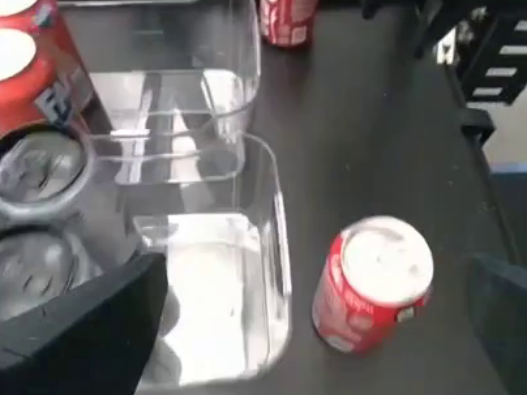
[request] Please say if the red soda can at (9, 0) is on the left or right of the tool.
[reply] left
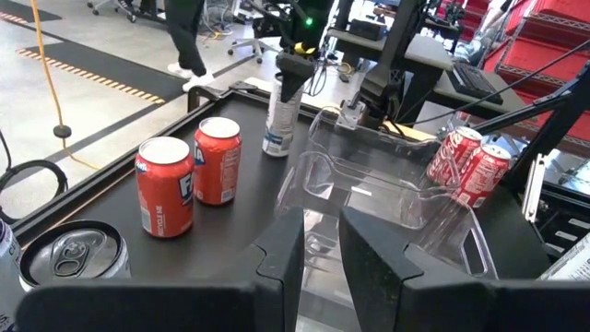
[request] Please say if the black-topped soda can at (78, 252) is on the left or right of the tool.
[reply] left
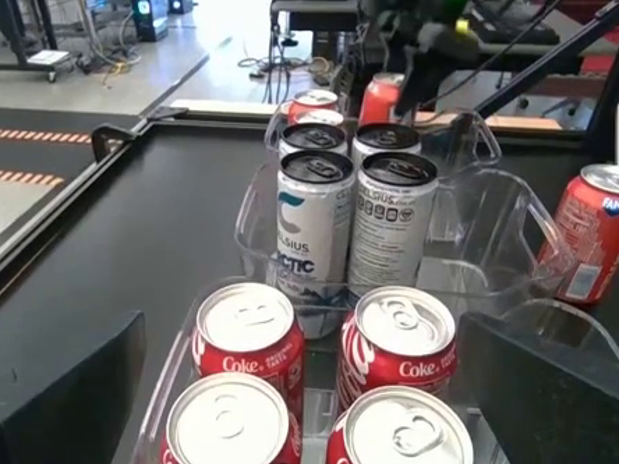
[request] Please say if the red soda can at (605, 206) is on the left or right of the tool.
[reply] right
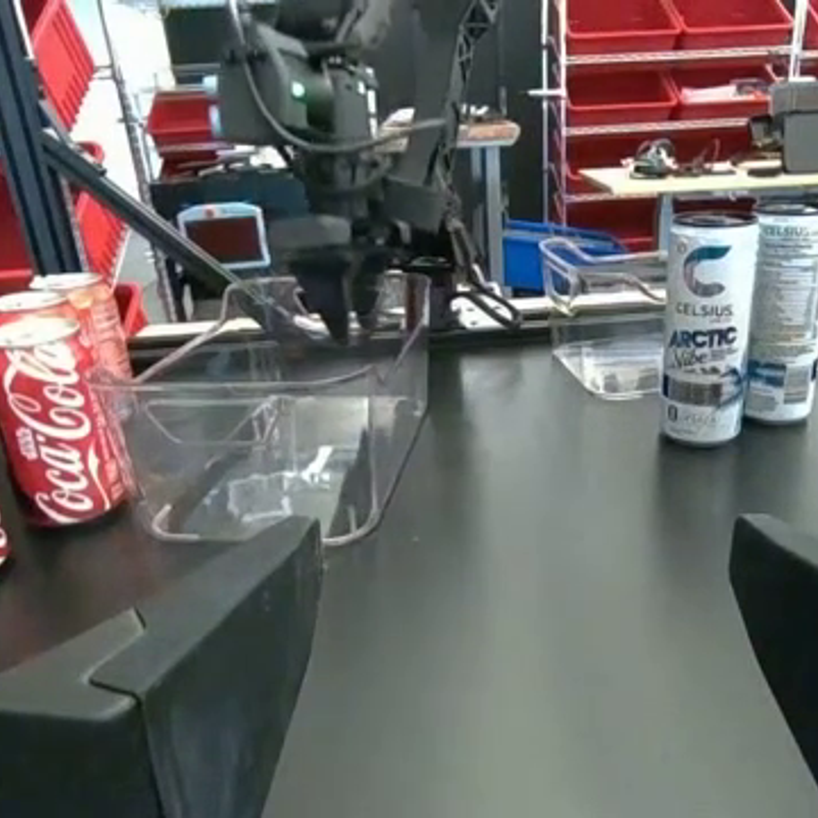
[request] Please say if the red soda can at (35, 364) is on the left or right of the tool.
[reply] left
